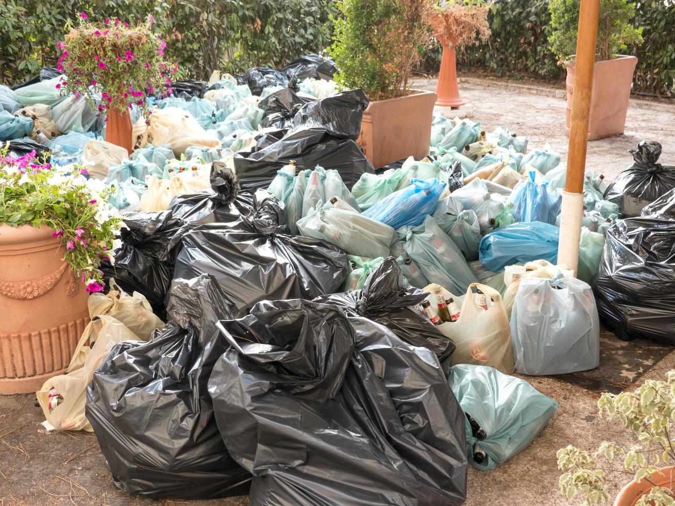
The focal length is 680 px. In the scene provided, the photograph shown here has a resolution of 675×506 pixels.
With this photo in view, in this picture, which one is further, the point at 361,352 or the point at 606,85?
the point at 606,85

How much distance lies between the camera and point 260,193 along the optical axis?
3624mm

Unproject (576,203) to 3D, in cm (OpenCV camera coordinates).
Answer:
(113, -24, 323)

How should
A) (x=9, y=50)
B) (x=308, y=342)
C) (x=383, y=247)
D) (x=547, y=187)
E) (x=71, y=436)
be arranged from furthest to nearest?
(x=9, y=50) → (x=547, y=187) → (x=383, y=247) → (x=71, y=436) → (x=308, y=342)

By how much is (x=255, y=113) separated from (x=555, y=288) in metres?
3.84

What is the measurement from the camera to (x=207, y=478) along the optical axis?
220 cm

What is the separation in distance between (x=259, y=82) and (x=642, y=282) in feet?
17.9

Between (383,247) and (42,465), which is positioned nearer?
(42,465)

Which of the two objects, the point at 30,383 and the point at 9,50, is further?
the point at 9,50

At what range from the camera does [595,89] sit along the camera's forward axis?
6.87 metres

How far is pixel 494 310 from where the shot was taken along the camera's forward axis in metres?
2.87

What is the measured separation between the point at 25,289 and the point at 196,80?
19.8 feet

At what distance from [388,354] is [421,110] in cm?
338

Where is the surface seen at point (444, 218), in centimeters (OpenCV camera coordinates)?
(55, -18, 353)

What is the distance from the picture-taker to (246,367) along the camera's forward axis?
208 centimetres

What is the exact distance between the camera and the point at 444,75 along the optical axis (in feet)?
27.1

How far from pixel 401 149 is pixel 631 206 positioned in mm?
1805

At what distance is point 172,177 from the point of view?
4.03 meters

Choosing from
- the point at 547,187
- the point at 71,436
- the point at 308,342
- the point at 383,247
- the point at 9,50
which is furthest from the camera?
the point at 9,50

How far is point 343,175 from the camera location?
444 cm

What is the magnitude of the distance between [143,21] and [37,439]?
6391 millimetres

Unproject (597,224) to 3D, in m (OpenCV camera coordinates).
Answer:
(1.45, -0.16, 3.82)

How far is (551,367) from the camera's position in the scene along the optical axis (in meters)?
2.91
